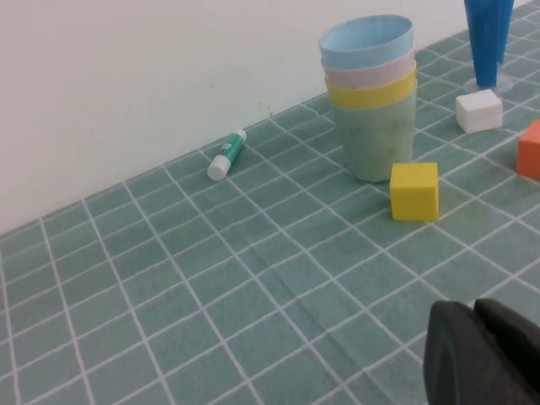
From the camera, how far is the spot at pixel (167,386)?
=> 35.0 cm.
From the camera, how far is the spot at pixel (211,31)?
=> 57.8 cm.
From the camera, how far is the spot at pixel (12,315)?
=> 45.0 cm.
